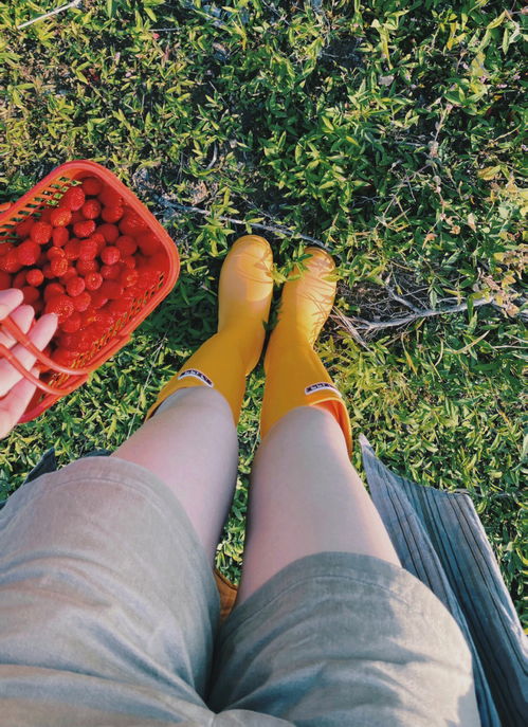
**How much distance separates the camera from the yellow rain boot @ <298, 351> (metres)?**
1.21

